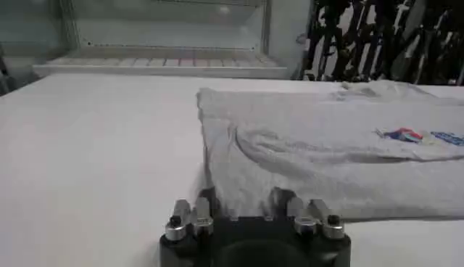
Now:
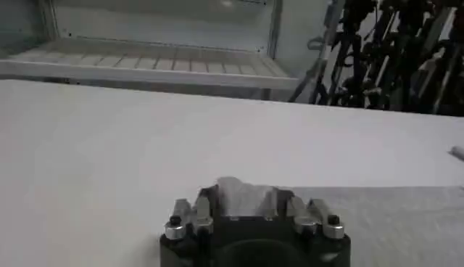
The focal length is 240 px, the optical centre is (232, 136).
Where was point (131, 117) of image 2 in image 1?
[157, 90]
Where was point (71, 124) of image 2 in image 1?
[117, 94]
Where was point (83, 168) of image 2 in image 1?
[133, 114]
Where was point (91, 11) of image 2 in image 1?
[106, 22]
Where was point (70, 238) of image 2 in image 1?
[136, 139]
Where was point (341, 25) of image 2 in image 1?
[323, 19]
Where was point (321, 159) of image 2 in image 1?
[290, 106]
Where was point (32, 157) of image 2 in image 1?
[100, 110]
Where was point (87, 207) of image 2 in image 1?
[141, 129]
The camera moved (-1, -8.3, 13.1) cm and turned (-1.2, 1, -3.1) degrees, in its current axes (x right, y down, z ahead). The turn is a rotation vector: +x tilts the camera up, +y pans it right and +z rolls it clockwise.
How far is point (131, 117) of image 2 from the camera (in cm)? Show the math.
In image 1: (157, 90)
Lens distortion: small
With the camera's turn undone = (157, 90) rotated by (1.2, -1, 3.1) degrees = (155, 80)
Disparity in y = 80 - 117 = -37 px
Pixels from centre = 80 - 136 = -56 px
Depth = (focal length * move down - pixels from centre * move ahead) / disparity = (240 * (-8.3) - (-56) * 13.1) / (-37) = (-1992 - (-733.6)) / (-37) = -1258.4 / (-37) = 34.0 cm
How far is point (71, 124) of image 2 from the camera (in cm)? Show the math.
In image 1: (117, 94)
Lens distortion: small
With the camera's turn undone = (117, 94) rotated by (1.2, -1, 3.1) degrees = (114, 82)
Disparity in x = 114 - 71 = 43 px
Pixels from centre = 114 - 232 = -118 px
Depth = (focal length * move right - pixels from centre * move ahead) / disparity = (240 * (-1) - (-118) * 13.1) / 43 = (-240 - (-1545.8)) / 43 = 1305.8 / 43 = 30.4 cm
